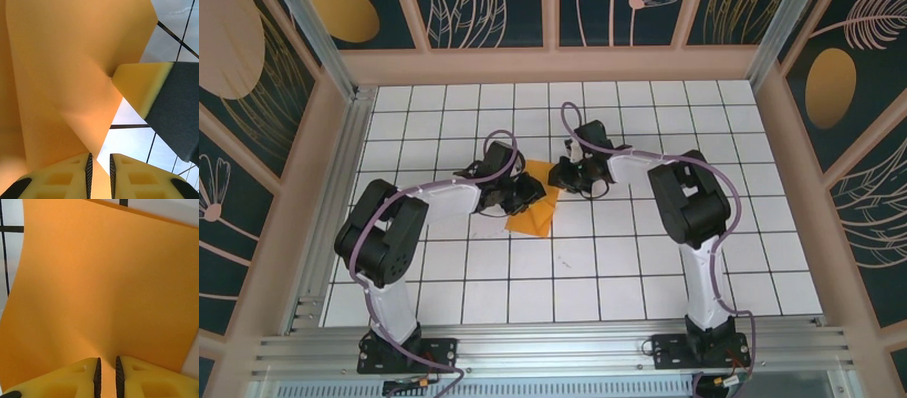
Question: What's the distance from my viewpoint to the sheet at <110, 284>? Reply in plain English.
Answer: The camera is separated from the sheet at <110, 284> by 8.7 cm.

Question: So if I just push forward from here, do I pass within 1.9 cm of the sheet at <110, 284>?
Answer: No.

